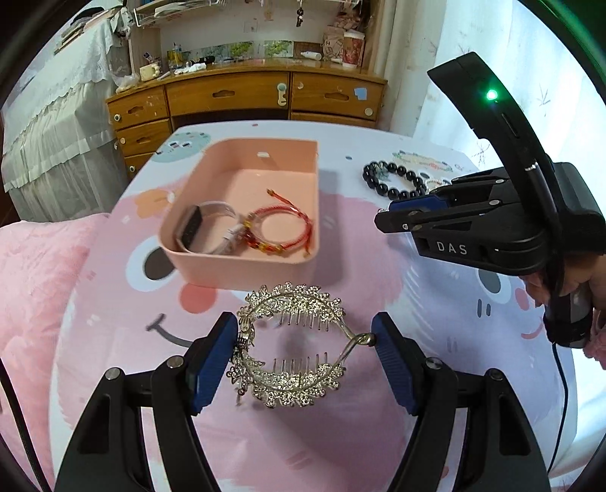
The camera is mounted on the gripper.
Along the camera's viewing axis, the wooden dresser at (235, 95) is sixty-nine centimetres out.
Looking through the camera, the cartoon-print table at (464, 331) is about seventeen centimetres away.
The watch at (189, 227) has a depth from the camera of twenty centimetres.
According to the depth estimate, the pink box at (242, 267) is sixteen centimetres from the camera.
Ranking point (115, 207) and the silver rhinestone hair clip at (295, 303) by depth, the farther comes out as point (115, 207).
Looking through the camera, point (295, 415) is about thirteen centimetres away.
